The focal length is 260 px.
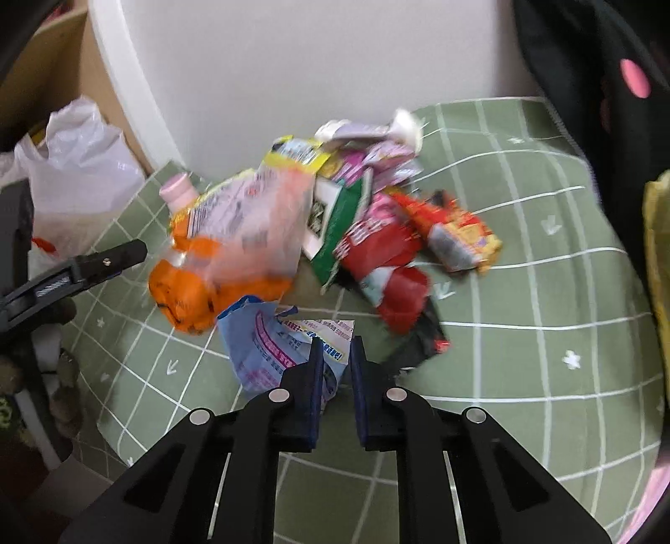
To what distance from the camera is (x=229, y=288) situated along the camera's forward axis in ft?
0.57

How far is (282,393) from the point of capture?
0.251 ft

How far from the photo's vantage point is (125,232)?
0.27 metres

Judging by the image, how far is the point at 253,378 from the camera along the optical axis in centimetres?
12.9

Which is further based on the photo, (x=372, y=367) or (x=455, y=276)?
(x=455, y=276)

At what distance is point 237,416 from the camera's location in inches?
2.83

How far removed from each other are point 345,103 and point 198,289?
0.873 ft

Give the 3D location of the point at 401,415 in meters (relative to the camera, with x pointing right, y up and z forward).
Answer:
(0.020, -0.040, 0.069)

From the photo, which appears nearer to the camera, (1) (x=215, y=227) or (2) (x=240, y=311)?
(2) (x=240, y=311)

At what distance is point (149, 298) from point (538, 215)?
38.5cm

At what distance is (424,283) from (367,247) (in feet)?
0.13

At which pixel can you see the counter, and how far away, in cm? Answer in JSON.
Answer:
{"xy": [524, 377], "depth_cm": 11.7}

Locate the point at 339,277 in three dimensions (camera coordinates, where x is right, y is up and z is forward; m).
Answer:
(0.002, 0.003, 0.182)

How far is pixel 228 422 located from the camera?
2.73 inches

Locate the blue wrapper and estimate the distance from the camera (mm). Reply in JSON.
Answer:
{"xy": [272, 347], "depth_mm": 132}

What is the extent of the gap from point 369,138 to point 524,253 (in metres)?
0.15

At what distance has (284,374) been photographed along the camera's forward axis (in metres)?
0.09

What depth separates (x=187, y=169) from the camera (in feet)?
1.27

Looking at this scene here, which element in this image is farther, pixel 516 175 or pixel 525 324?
pixel 516 175
